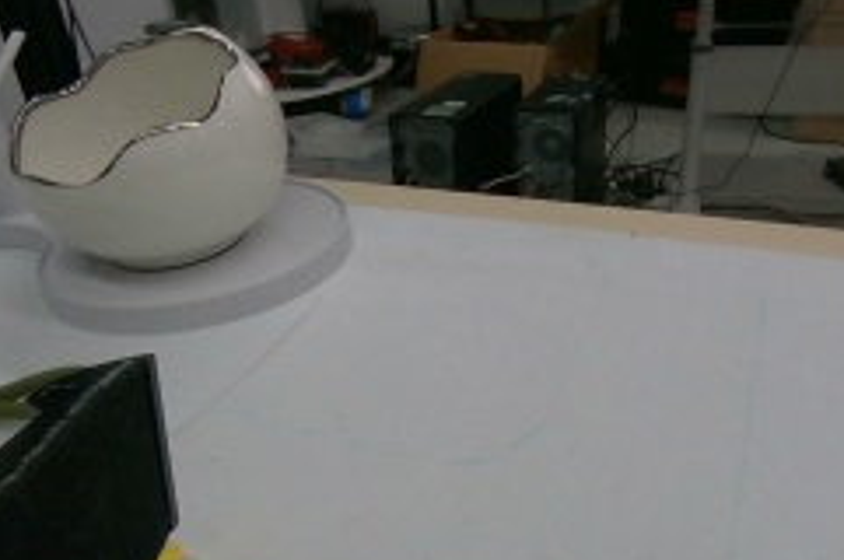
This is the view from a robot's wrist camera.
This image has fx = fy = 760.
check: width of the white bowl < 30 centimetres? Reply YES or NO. YES
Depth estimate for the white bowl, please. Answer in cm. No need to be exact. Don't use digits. Thirty-three centimetres
